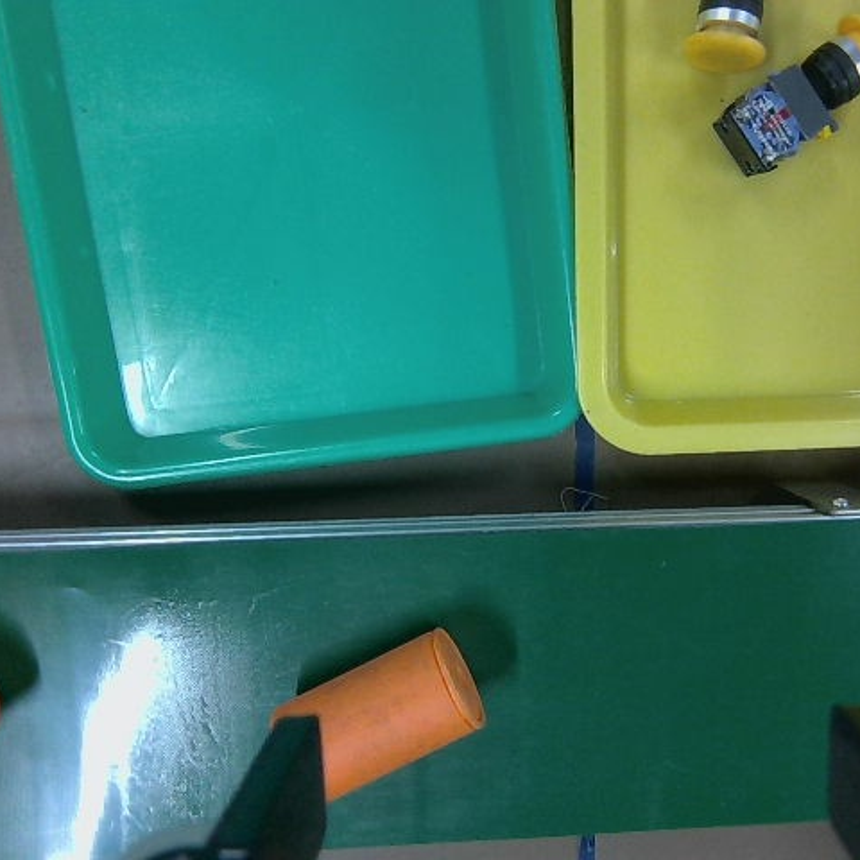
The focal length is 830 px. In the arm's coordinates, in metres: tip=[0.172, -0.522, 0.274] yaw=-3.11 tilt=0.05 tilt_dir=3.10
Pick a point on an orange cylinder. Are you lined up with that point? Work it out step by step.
Orange cylinder: pixel (407, 703)
Where the gripper would land: (512, 514)
Offset right in the image ~ -0.047 m
Offset up in the image ~ -0.073 m
Image right, in the arm's axes = (cos(yaw), sin(yaw)) = (cos(-3.11), sin(-3.11)) = (-1.000, -0.032)
Image up, in the arm's axes = (-sin(yaw), cos(yaw)) = (0.032, -1.000)
Move = offset right * image right + offset up * image up = -0.047 * (-1.000, -0.032) + (-0.073) * (0.032, -1.000) = (0.045, 0.075) m
New position = tip + move = (0.172, -0.522) + (0.045, 0.075) = (0.217, -0.447) m
Length of the move = sqrt(0.045**2 + 0.075**2) = 0.087 m
Lined up (within 0.02 m)? 0.087 >= 0.02, so no
